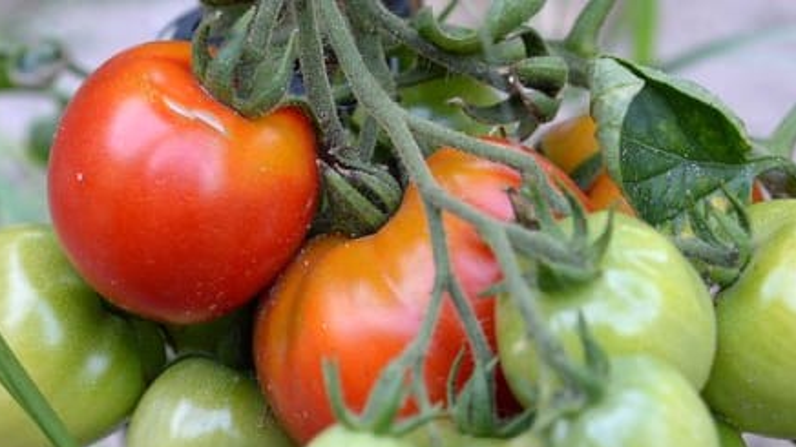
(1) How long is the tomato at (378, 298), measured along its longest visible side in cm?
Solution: ~7.4 cm
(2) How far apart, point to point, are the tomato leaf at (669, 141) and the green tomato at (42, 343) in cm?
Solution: ~14.8 cm
